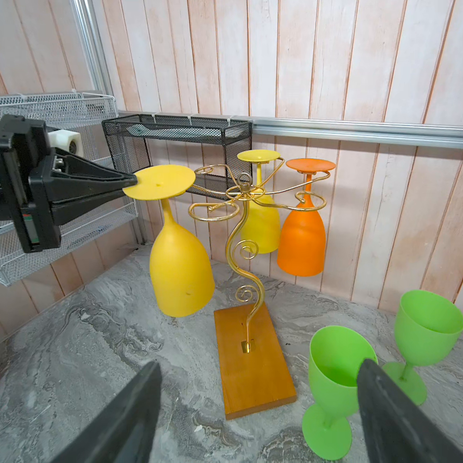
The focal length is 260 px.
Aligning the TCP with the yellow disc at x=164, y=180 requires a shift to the left.
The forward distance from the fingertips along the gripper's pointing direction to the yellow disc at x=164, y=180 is 8.5 inches.
